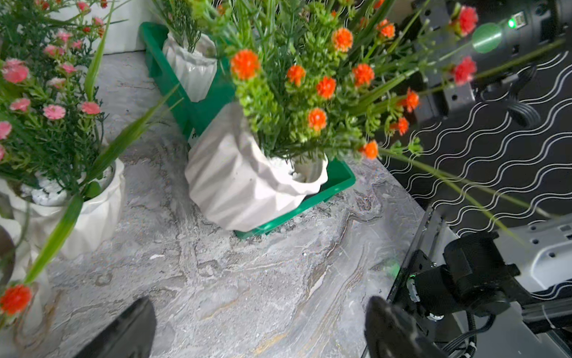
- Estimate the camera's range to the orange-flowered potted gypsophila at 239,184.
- 17.0 cm.
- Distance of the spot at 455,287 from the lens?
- 39.1 cm.
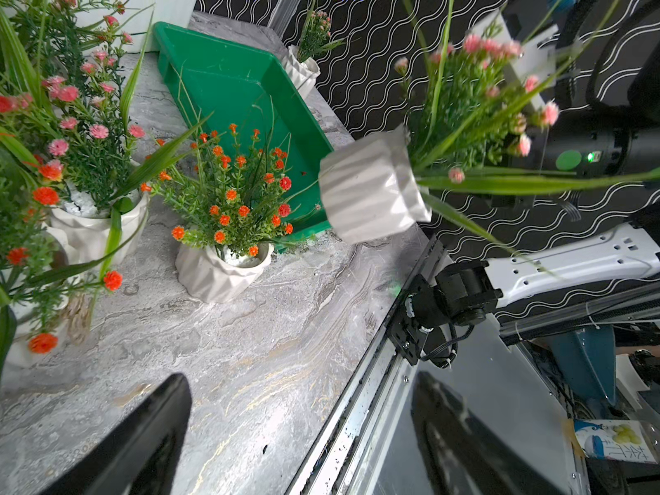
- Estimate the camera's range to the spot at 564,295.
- 75.5 cm.
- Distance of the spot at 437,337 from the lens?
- 52.2 cm.
